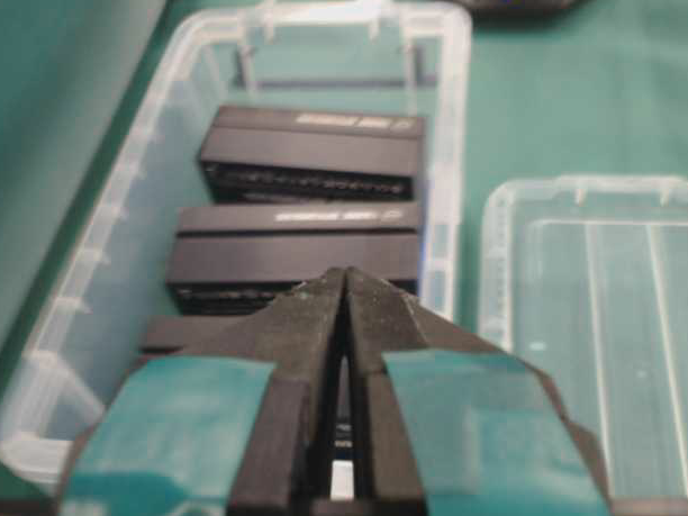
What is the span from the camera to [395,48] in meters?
0.47

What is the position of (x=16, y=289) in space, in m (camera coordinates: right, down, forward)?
(-0.252, 0.024, 0.545)

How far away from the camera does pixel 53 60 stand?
58.7 centimetres

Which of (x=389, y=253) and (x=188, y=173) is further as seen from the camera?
(x=188, y=173)

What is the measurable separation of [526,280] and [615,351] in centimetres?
7.8

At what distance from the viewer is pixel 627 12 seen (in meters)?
0.69

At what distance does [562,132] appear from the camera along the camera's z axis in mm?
603

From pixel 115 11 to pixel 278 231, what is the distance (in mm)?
370

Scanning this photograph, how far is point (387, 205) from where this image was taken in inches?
16.67

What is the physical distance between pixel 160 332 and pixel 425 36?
249 millimetres

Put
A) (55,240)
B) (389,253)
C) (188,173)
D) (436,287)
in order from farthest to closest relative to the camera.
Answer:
1. (55,240)
2. (188,173)
3. (389,253)
4. (436,287)

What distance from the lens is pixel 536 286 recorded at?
51.1 centimetres

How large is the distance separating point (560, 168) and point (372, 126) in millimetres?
196

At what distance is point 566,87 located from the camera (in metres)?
0.64

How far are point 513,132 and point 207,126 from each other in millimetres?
267

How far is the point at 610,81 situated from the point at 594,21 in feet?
0.29

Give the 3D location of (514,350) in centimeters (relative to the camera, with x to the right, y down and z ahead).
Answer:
(11.4, 6.2, 48.2)

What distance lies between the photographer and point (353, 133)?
0.46 meters

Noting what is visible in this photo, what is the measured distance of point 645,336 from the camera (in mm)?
479

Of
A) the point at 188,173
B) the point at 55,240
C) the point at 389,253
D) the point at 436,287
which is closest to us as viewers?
the point at 436,287

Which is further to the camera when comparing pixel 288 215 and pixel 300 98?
pixel 300 98

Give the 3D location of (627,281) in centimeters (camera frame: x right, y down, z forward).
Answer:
(20.0, 1.7, 50.6)

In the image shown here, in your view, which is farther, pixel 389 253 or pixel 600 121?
pixel 600 121
